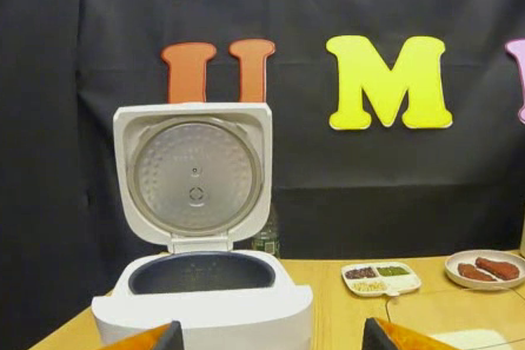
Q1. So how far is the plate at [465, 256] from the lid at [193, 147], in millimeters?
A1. 656 millimeters

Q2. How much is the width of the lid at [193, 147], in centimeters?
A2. 22.2 centimeters

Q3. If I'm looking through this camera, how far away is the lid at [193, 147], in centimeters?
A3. 51.1 centimeters

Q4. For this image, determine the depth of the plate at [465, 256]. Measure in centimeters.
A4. 76.8 centimeters

